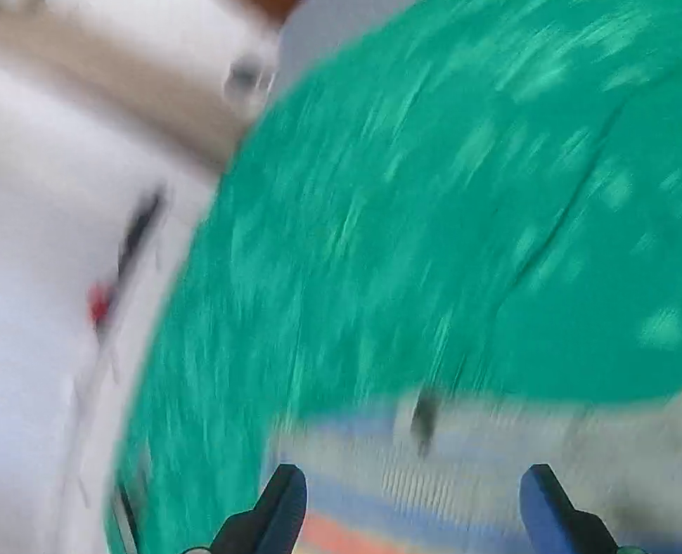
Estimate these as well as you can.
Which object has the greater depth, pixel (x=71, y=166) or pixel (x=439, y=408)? pixel (x=71, y=166)
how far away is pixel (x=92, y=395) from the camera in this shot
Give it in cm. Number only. 179.1
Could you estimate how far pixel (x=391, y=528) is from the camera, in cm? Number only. 21.5
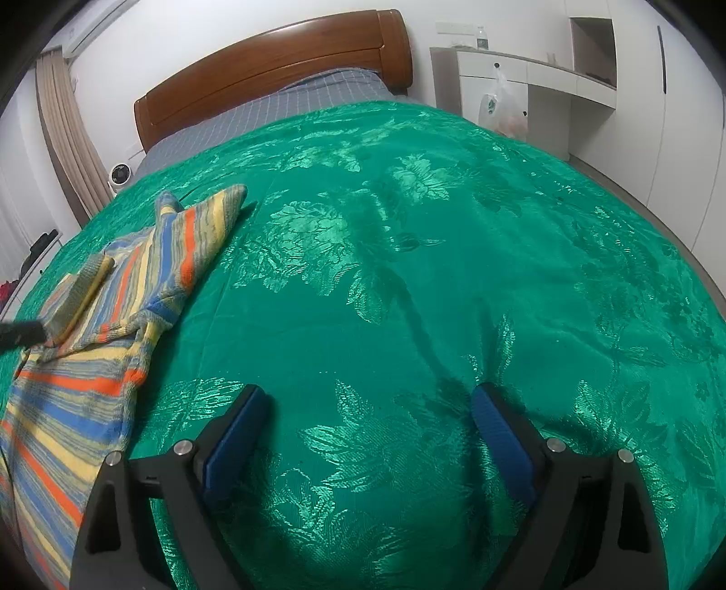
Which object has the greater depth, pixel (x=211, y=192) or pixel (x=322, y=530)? pixel (x=211, y=192)
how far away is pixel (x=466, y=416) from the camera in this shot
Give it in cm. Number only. 9.4
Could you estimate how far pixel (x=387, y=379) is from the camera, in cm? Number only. 10.8
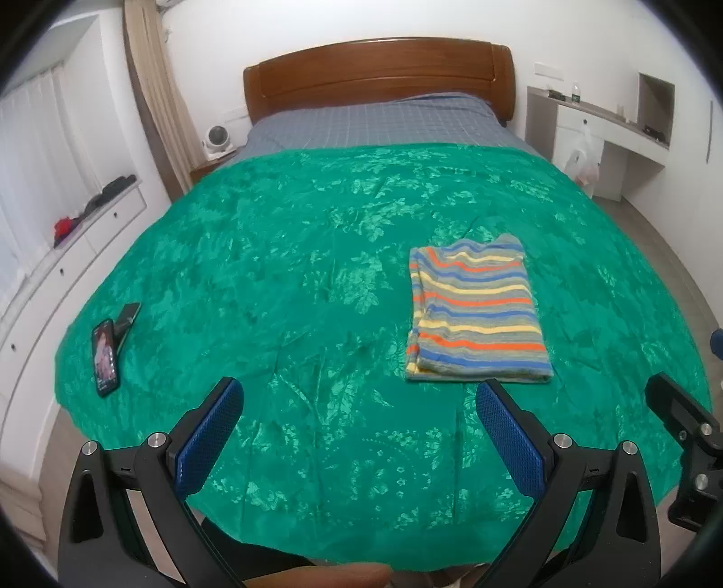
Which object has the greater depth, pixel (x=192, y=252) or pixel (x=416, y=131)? pixel (x=416, y=131)
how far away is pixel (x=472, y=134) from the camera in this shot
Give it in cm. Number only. 104.9
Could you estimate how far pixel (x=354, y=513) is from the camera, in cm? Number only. 21.8
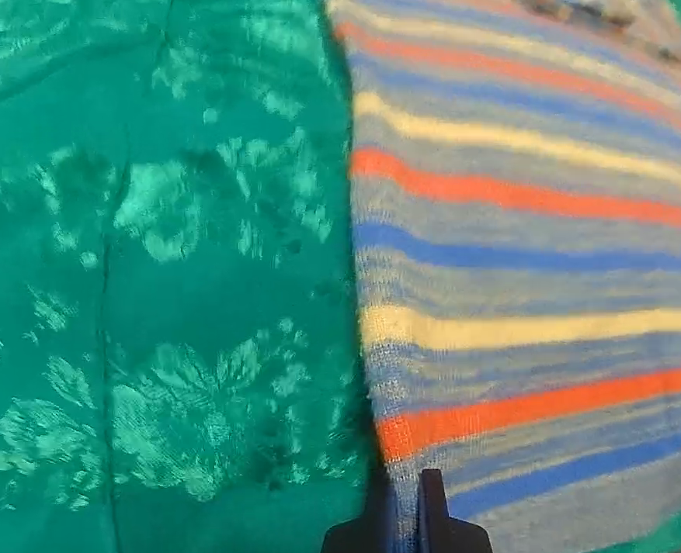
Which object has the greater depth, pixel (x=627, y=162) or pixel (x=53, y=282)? pixel (x=627, y=162)
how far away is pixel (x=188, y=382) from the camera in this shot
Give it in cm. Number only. 11.6
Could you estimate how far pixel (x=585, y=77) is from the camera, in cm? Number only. 21.9
